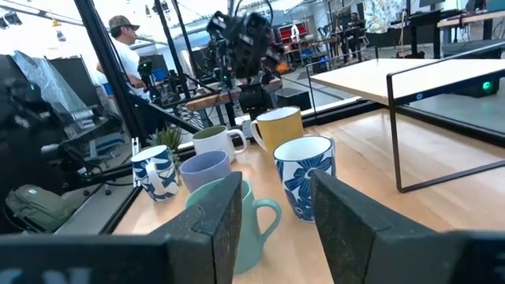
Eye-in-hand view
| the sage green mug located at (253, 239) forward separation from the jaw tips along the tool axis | 15.8 centimeters |
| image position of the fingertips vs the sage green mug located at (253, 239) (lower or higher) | higher |
